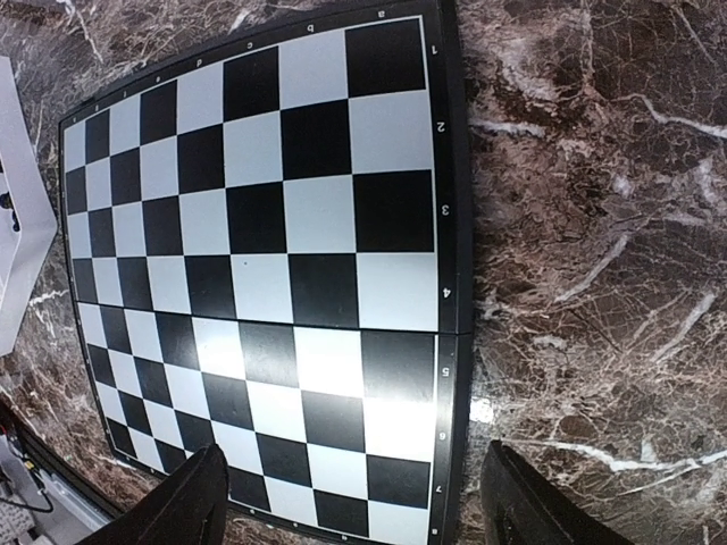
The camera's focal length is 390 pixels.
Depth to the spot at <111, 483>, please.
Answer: Approximately 12.3 inches.
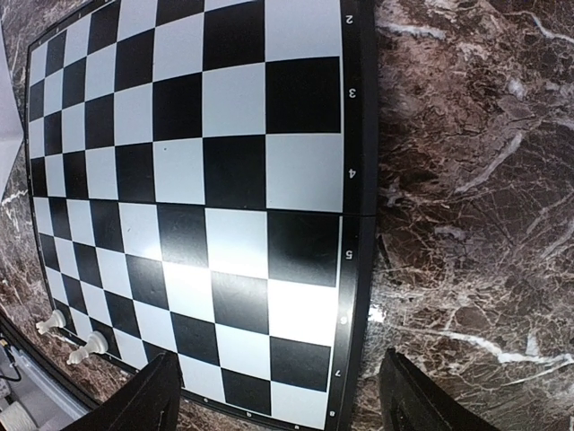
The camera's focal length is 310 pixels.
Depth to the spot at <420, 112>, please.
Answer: Approximately 4.6 inches.
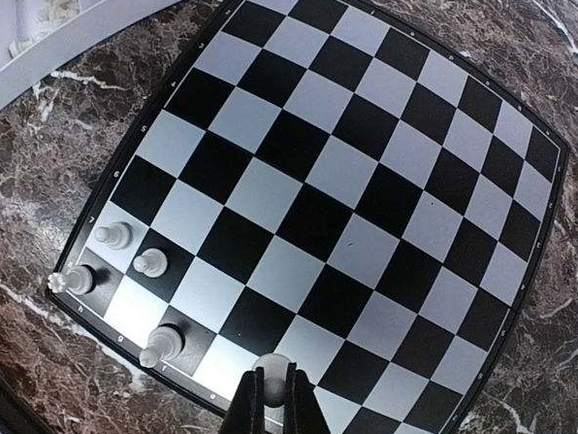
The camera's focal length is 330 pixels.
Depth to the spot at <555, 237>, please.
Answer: Approximately 8.0 inches.
